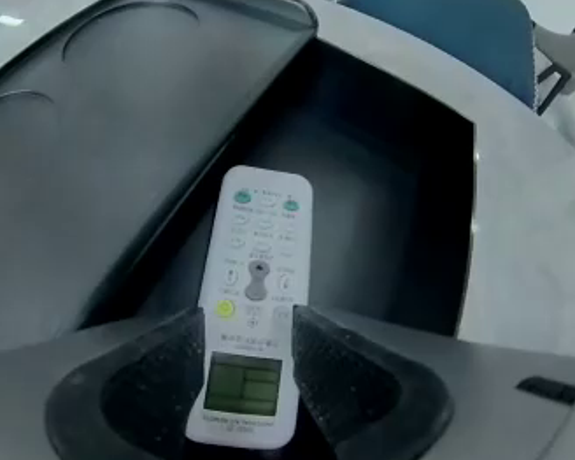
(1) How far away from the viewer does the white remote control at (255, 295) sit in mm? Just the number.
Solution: 121
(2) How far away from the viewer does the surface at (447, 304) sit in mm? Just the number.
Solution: 112
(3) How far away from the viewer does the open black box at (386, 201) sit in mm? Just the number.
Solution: 173
